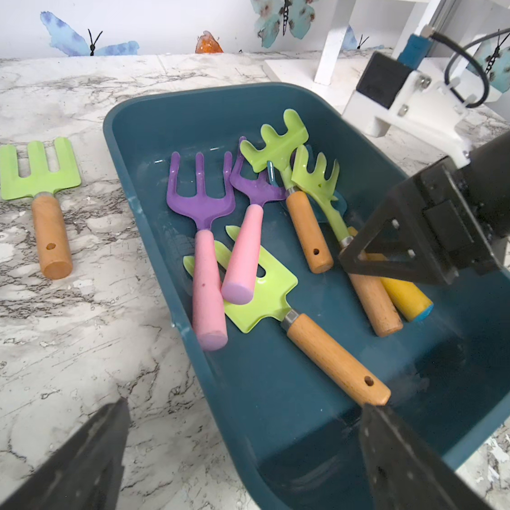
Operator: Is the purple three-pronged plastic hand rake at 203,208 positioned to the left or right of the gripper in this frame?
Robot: left
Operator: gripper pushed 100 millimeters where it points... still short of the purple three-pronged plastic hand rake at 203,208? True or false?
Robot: true
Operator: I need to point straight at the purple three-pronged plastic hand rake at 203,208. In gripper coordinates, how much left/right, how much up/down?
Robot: 39 millimeters left, 22 millimeters down
